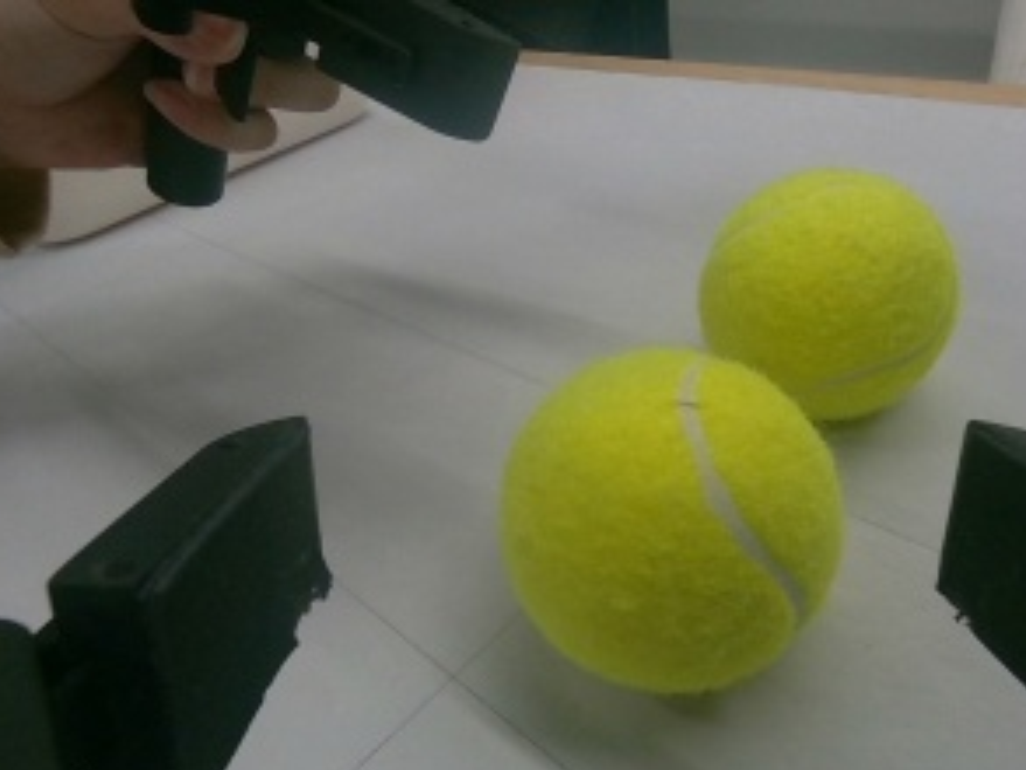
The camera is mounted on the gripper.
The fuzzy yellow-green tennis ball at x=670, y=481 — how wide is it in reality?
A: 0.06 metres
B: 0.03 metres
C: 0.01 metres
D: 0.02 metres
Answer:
A
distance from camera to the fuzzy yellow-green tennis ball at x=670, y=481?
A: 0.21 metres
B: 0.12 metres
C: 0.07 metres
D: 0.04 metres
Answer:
B
